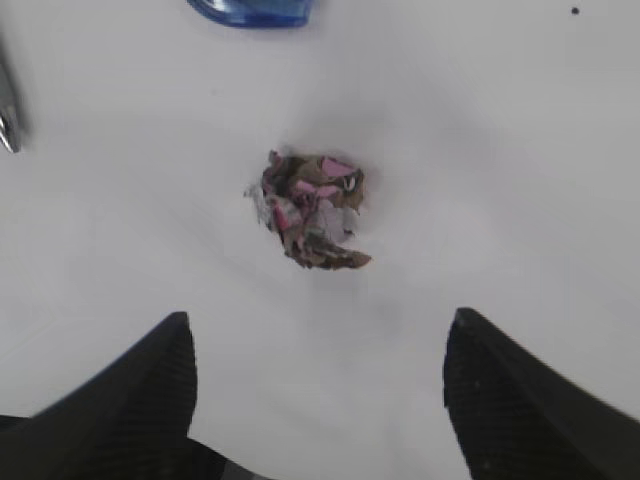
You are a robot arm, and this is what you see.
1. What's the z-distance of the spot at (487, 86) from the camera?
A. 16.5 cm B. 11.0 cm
A
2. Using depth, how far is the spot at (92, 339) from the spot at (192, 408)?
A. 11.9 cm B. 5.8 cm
A
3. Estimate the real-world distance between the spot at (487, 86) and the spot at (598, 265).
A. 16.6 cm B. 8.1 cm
B
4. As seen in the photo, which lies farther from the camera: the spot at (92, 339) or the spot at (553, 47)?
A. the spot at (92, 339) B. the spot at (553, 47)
A
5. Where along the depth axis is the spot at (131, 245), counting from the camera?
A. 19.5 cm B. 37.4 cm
A
